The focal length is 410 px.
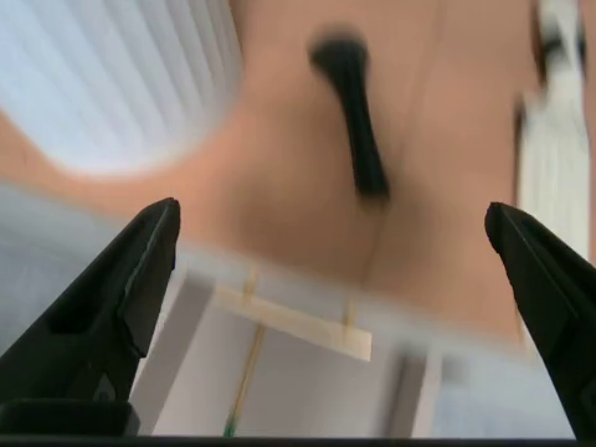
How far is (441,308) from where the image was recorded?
265 mm

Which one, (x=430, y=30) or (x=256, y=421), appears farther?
(x=256, y=421)

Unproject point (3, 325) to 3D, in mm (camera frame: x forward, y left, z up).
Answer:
(1046, 750, -261)

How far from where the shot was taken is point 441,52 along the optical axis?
1.229ft

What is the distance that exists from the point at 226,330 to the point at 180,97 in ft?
1.547

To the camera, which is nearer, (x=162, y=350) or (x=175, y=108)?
(x=175, y=108)

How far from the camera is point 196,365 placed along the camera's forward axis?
0.627 metres

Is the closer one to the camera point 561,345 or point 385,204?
point 561,345

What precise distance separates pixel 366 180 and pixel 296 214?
2.22 inches

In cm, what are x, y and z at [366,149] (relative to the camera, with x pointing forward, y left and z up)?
(29.9, -5.1, 5.5)

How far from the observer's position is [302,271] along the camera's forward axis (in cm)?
27.5

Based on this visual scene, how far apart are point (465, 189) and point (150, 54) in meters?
0.231

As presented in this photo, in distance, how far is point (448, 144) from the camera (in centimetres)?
32.4

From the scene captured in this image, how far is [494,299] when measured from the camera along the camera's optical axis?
10.47 inches

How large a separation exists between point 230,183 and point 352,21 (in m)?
0.208

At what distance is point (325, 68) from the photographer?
1.109 feet

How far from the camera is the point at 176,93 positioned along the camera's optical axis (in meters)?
0.248

